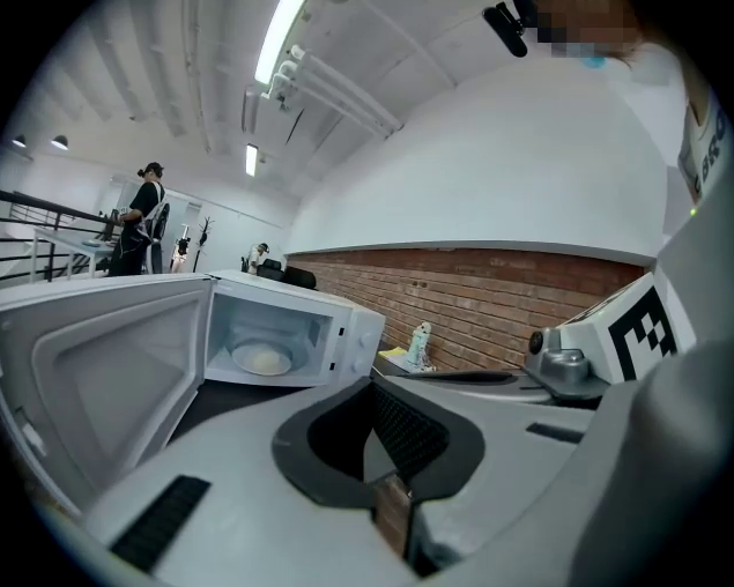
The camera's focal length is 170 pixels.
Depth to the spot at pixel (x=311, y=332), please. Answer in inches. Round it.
23
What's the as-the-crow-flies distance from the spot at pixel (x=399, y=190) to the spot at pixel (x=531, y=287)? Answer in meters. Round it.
1.10
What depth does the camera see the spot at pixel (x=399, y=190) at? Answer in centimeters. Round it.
122
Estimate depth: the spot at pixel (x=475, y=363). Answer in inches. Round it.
28
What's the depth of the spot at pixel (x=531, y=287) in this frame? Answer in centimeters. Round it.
59
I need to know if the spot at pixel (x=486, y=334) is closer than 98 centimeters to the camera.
Yes
